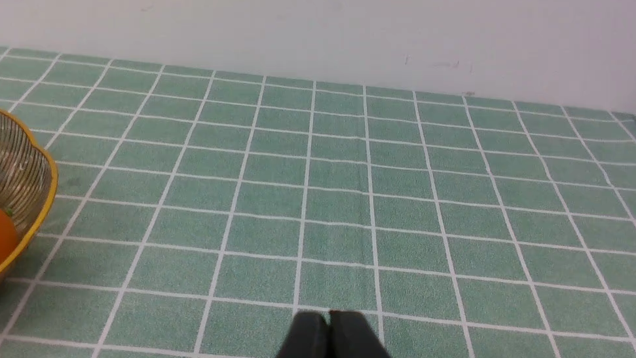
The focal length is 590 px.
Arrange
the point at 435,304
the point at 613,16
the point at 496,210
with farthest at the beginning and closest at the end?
the point at 613,16 → the point at 496,210 → the point at 435,304

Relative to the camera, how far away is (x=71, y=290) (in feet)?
1.055

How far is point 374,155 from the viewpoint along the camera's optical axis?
1.543 feet

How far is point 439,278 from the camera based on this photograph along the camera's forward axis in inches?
14.23

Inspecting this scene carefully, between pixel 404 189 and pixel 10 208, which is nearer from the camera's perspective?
pixel 10 208

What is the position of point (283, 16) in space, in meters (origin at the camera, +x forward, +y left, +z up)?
(0.543, 0.031, 0.147)

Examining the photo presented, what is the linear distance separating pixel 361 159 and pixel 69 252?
22.2cm

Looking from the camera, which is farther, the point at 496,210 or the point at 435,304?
the point at 496,210

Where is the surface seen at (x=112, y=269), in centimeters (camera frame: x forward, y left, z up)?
(33.8, 11.8, -5.2)

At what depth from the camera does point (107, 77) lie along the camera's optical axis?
53.3 cm

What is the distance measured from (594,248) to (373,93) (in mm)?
240

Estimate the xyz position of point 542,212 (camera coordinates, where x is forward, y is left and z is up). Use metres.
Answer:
(0.431, -0.162, -0.024)

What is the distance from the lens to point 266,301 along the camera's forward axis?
0.330 m

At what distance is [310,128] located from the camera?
49.3 centimetres

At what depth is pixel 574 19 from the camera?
0.534 metres

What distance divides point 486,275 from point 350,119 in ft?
0.645

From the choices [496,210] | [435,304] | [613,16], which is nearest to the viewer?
[435,304]

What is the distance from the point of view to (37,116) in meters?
0.470

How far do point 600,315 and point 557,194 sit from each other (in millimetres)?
122

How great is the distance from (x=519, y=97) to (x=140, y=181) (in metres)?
0.367

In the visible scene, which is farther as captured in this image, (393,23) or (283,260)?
(393,23)

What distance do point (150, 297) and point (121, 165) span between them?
135 mm

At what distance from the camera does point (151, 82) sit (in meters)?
0.534
